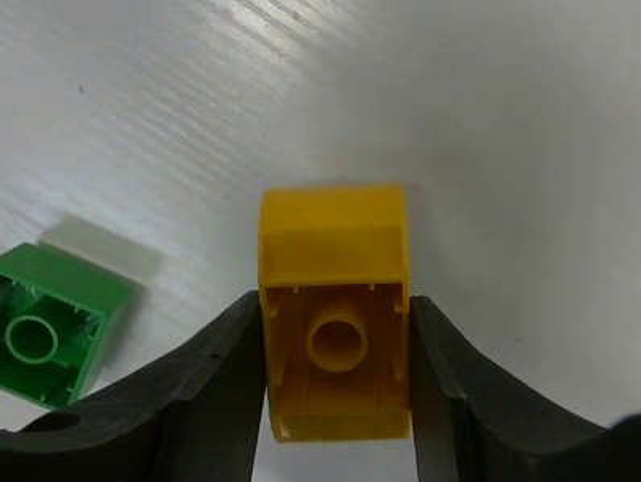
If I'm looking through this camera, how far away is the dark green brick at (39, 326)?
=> 16.9 centimeters
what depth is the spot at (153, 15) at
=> 15.8 centimeters
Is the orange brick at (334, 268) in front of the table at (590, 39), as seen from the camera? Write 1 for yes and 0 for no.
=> 1
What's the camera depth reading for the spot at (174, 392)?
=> 8.9 centimeters
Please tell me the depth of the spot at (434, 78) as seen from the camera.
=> 15.8 centimeters
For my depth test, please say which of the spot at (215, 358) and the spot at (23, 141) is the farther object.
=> the spot at (23, 141)
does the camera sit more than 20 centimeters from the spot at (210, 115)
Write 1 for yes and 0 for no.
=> 0
